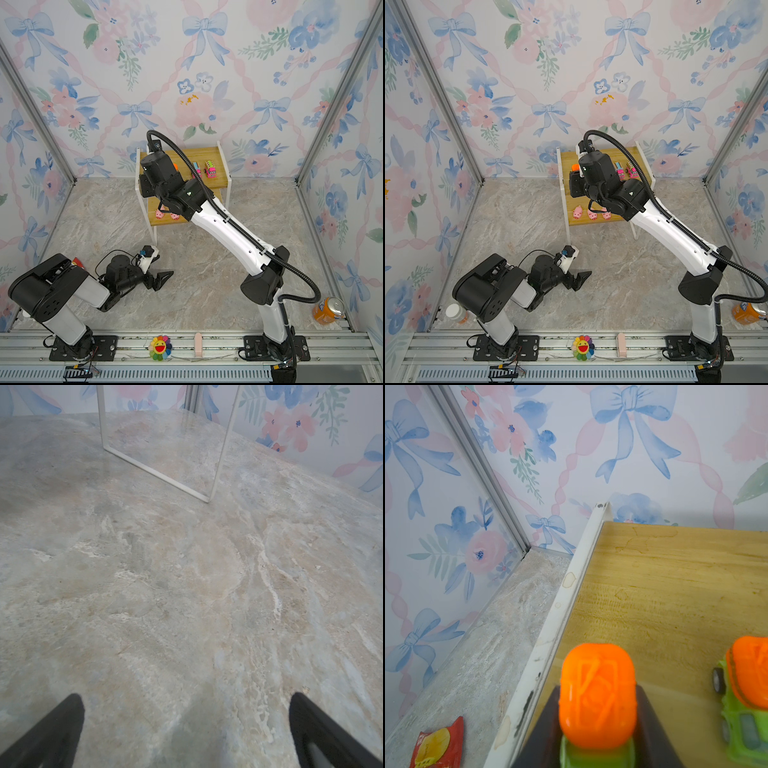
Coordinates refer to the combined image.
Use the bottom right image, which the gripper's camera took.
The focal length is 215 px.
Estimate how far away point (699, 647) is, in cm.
13.8
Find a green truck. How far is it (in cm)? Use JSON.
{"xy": [597, 676], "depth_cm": 7.1}
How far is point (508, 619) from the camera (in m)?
0.58
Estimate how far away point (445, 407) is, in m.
0.47
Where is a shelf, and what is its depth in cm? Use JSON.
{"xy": [688, 590], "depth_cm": 16.3}
